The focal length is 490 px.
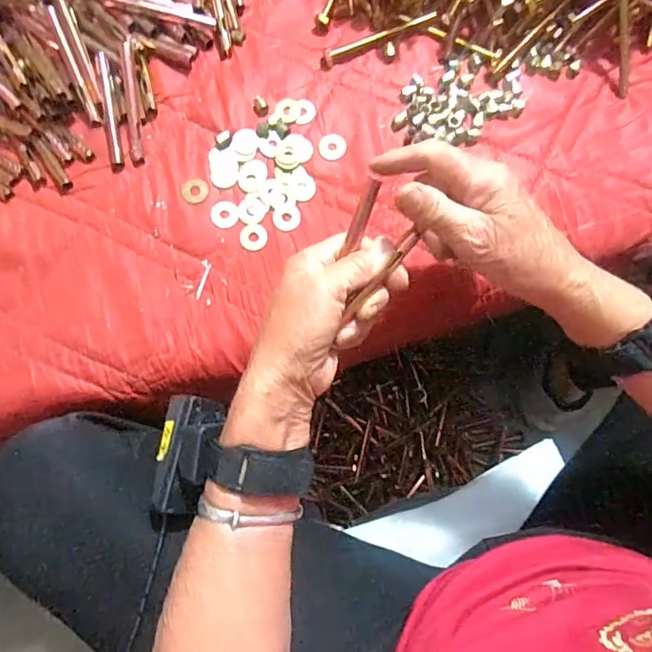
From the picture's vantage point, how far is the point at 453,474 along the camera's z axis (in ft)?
2.46

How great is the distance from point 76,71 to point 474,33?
1.113 ft

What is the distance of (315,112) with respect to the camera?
41.6cm

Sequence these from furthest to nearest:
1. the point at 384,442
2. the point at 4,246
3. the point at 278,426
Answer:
the point at 384,442 > the point at 4,246 > the point at 278,426

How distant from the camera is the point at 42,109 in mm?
390

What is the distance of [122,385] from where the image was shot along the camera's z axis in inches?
14.91

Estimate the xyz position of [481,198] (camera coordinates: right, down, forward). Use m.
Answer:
(0.093, -0.076, 0.293)

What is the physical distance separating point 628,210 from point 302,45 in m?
0.31

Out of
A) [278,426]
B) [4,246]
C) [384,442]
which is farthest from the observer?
[384,442]

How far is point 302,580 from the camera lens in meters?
0.41

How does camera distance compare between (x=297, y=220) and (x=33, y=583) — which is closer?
(x=33, y=583)

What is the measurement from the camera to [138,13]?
0.40 metres

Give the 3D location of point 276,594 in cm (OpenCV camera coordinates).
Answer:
(-2.9, 16.0, 29.7)

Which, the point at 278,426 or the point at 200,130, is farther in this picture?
the point at 200,130

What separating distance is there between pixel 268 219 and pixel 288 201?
22mm

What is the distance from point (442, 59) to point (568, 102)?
0.377 feet

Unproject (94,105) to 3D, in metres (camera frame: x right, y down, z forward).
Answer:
(-0.188, -0.180, 0.400)

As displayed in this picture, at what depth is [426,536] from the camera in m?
0.47

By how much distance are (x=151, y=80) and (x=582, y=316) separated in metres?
0.38

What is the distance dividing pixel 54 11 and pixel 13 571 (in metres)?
0.41

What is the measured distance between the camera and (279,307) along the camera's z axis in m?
0.29

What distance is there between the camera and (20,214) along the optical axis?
1.290 ft

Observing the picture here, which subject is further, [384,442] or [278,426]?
[384,442]
